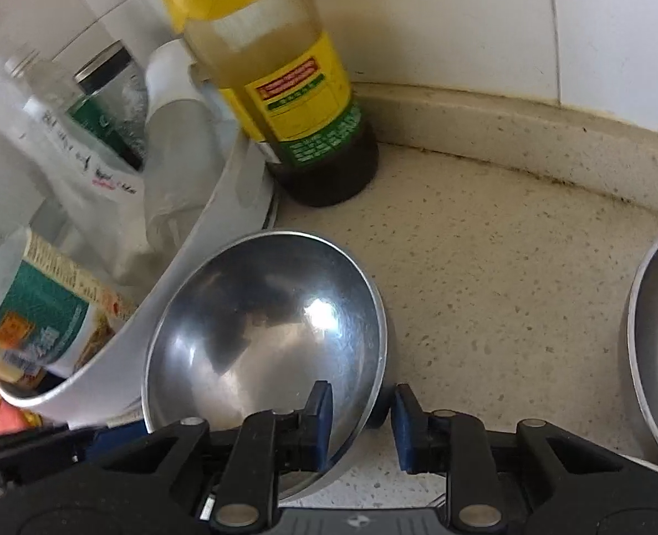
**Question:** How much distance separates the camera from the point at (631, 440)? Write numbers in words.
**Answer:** Five inches.

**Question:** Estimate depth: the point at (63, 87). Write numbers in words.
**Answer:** Eleven inches.

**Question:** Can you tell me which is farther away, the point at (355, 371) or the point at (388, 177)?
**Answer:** The point at (388, 177).

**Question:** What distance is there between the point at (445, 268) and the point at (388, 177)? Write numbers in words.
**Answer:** Three inches.

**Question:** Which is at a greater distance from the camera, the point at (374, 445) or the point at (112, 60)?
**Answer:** The point at (112, 60).

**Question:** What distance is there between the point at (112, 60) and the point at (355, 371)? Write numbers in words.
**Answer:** Thirteen inches.

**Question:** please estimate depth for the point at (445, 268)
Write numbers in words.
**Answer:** Eight inches.

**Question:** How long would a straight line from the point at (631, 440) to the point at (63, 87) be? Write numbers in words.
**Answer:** Eighteen inches.

